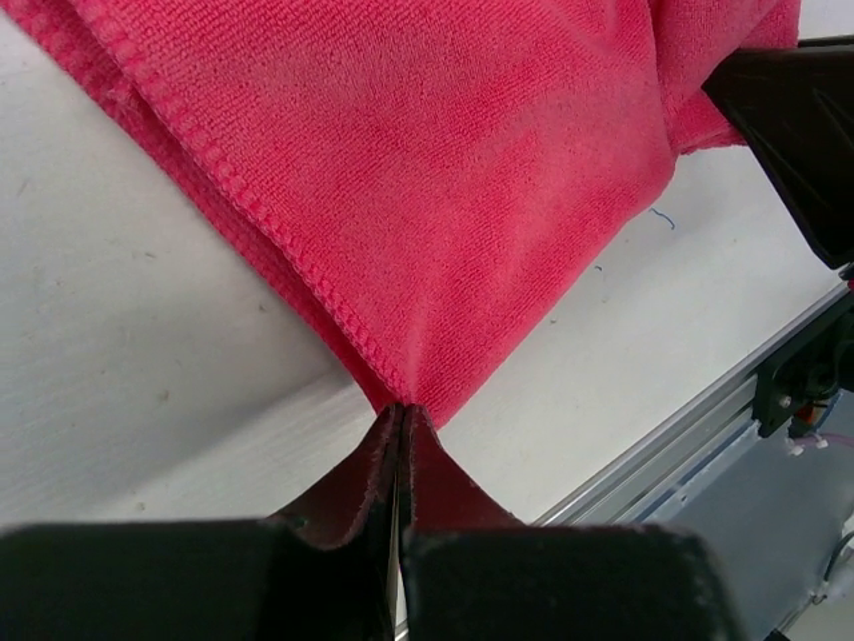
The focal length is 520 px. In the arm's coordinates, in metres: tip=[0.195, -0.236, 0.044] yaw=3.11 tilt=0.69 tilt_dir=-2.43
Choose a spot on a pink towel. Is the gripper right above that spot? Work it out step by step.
Pink towel: pixel (419, 166)
Spot straight below the gripper: (380, 385)
Gap right in the picture ≈ 0.018 m
Gap up in the picture ≈ 0.064 m
Picture right, in the arm's axes = (cos(yaw), sin(yaw)) = (cos(3.11), sin(3.11)) = (-1.000, 0.032)
Picture up, in the arm's axes = (-sin(yaw), cos(yaw)) = (-0.032, -1.000)
Move = gap right × picture right + gap up × picture up = 0.018 × (-1.000, 0.032) + 0.064 × (-0.032, -1.000) = (-0.020, -0.063) m
New position = tip + move = (0.195, -0.236) + (-0.020, -0.063) = (0.175, -0.299) m
Distance to move = √((-0.020)² + (-0.063)²) = 0.066 m
Lined up (within 0.02 m)? 0.066 ≥ 0.02, so no
